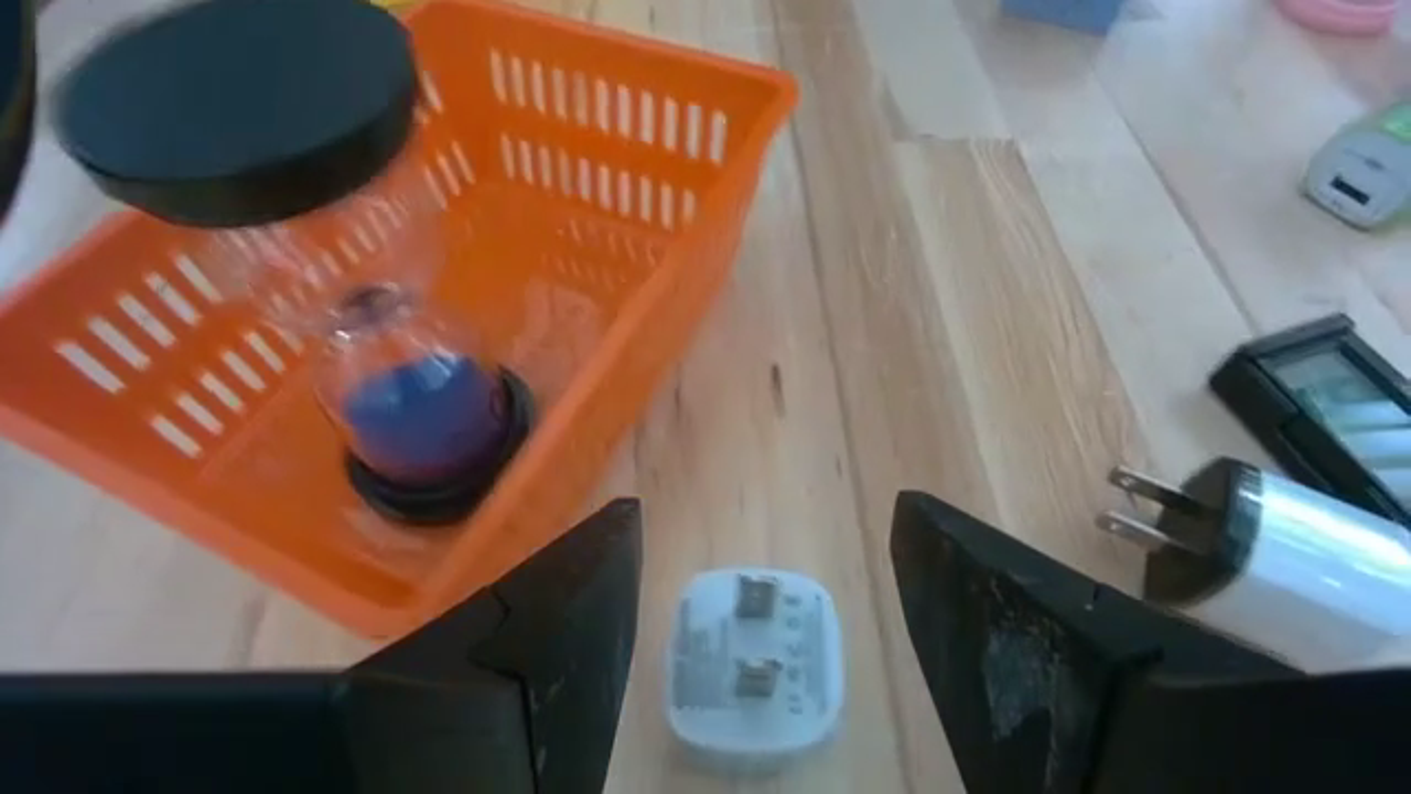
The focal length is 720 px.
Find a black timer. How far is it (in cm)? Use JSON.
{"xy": [1310, 387], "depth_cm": 17.6}
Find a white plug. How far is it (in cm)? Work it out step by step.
Position in the image: (757, 691)
Opposite edges: (667, 664), (843, 676)
Size in the image = √((843 - 667)² + (676 - 664)²) = 176 px
Real size ≈ 2.9 cm
Depth = focal length · real size / size in the image = 720 · 2.9 / 176 = 11.9 cm
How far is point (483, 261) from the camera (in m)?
0.216
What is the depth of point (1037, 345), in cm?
20.0
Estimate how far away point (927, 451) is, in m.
0.180
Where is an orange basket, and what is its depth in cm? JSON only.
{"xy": [596, 135], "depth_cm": 20.5}
